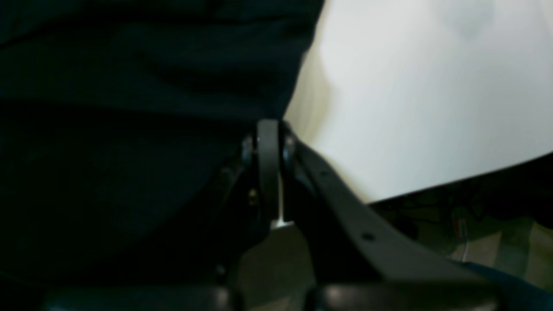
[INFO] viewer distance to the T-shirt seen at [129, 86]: 121 mm.
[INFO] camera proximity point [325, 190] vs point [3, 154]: Point [325, 190].
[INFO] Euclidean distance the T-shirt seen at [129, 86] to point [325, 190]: 113 mm.
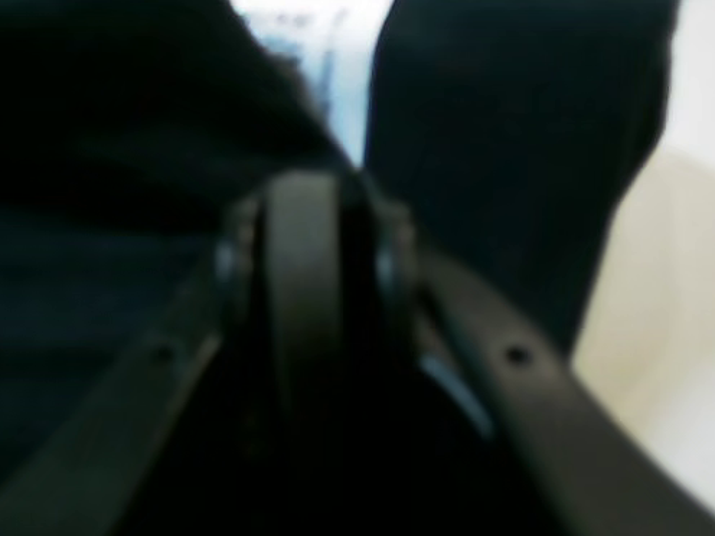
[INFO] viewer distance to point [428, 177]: 119 mm.
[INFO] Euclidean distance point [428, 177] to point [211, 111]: 38 mm.
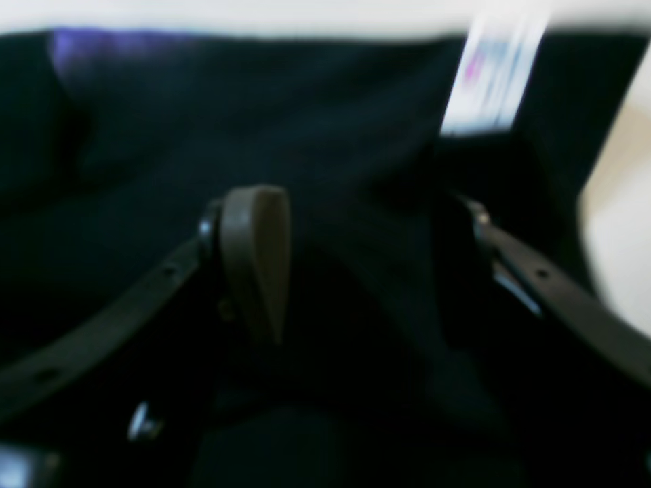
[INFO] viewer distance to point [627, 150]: 162 mm.
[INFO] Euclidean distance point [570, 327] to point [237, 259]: 66 mm.
